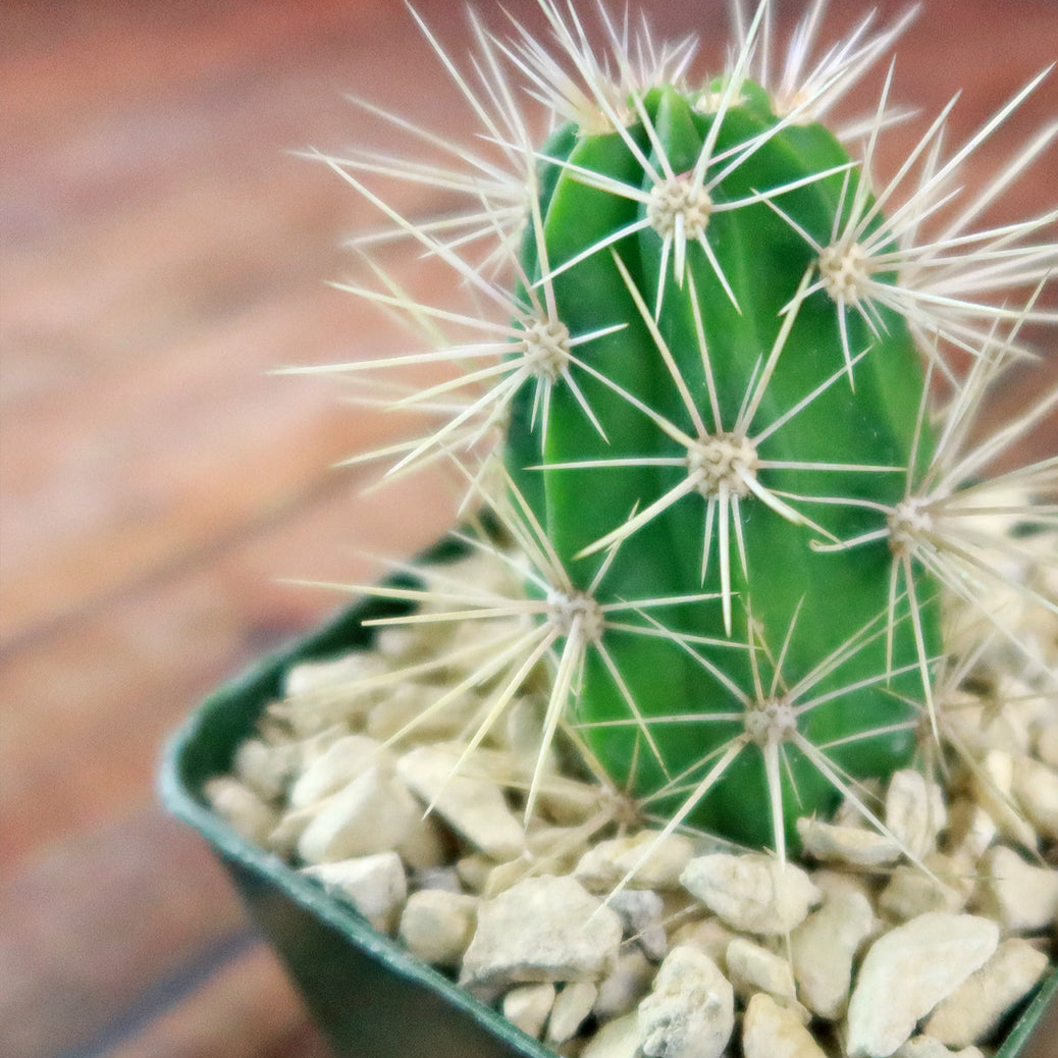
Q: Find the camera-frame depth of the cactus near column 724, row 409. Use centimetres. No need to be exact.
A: ~13 cm
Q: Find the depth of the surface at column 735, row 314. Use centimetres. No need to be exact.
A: ~13 cm
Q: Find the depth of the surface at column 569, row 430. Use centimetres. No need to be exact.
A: ~14 cm
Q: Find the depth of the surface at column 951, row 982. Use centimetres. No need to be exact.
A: ~14 cm
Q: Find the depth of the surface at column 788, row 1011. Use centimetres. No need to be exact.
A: ~14 cm
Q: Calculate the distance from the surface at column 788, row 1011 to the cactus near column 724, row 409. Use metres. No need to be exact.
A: ~0.04 m
